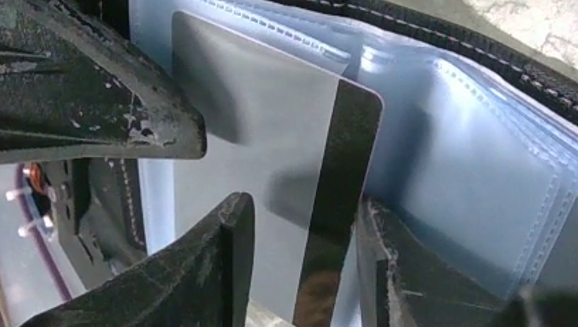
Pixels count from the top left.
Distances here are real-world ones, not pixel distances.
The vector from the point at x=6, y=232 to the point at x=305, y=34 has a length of 546 millimetres.
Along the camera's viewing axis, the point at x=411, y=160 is 129 millimetres out.
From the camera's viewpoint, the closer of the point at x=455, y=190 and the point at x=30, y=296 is the point at x=455, y=190.
